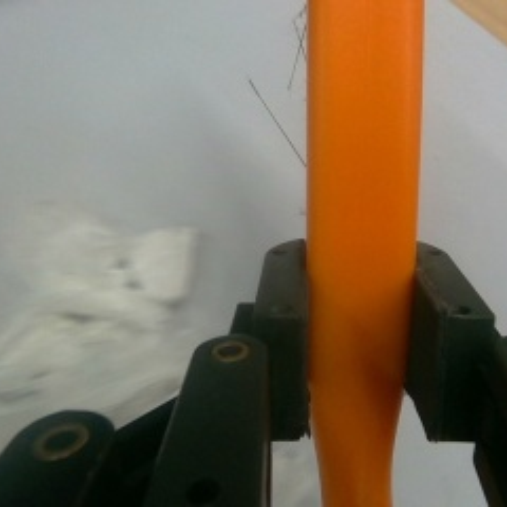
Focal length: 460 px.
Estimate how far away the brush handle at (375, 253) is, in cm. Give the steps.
Real size ≈ 2.1 cm
Edge pixels: (307, 252), (415, 254)
Size in the image = √((415 - 307)² + (254 - 252)²) = 108 px
Distance from the camera = focal length × real size / size in the image = 460 × 2.1 / 108 = 8.9 cm
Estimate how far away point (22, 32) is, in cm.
25.3
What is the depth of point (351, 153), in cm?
8.5
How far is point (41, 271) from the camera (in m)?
0.194
